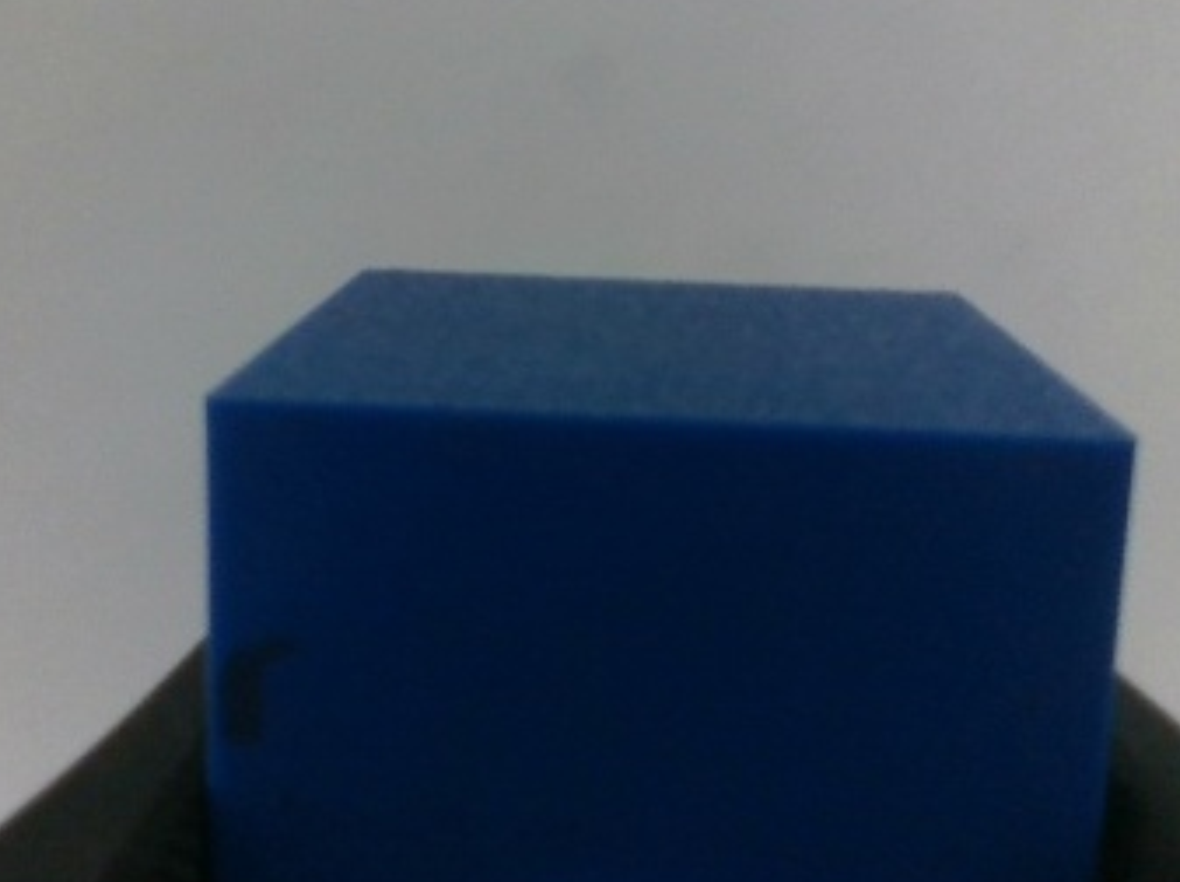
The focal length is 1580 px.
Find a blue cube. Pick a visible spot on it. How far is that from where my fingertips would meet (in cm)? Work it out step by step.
Where the fingertips would meet: pixel (620, 760), depth: about 11.9 cm
Blue cube: pixel (649, 642), depth: about 9.4 cm
Ahead = object depth - fingertip depth = 9.4 - 11.9 = -2.5 cm
Right of the fingertips: about 0.0 cm
Down from the fingertips: about -1.4 cm
Total distance = sqrt(ahead^2 + right^2 + down^2) = sqrt((-2.5)^2 + 0.0^2 + (-1.4)^2) = 2.9 cm
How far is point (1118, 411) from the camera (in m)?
0.258
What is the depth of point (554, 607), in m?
0.094
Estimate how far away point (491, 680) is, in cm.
9.5
